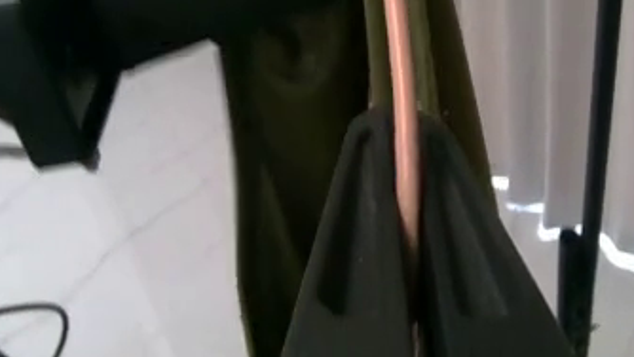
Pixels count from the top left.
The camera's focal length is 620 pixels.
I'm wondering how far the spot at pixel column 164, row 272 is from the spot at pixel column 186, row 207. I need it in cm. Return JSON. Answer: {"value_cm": 30}
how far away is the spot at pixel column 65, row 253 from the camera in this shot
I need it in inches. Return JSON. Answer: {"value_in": 81}
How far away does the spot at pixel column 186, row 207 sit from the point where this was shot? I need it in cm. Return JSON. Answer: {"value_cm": 212}
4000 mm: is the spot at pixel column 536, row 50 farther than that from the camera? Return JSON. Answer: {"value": false}
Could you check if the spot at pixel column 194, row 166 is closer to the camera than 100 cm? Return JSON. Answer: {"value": false}
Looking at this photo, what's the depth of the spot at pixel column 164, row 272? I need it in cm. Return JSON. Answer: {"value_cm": 188}
